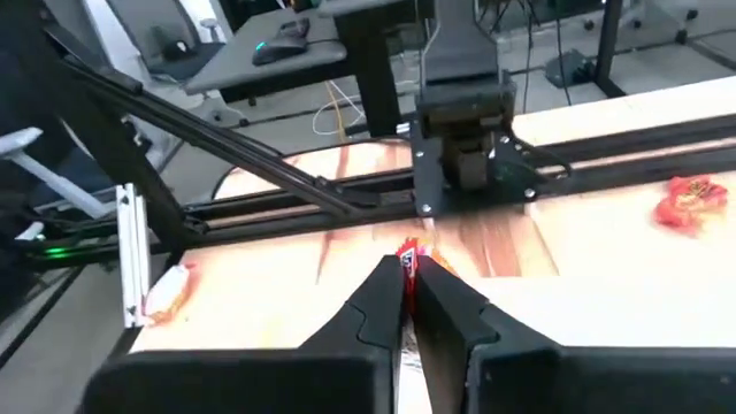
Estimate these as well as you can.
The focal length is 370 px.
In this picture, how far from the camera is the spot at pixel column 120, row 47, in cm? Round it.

roughly 253 cm

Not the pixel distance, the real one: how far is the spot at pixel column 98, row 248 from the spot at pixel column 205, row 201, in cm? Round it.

roughly 15 cm

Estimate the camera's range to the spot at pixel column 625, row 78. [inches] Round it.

roughly 86 in

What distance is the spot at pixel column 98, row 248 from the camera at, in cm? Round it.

roughly 49 cm

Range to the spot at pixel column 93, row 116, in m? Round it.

roughly 0.35 m

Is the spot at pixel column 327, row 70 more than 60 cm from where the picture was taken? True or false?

true

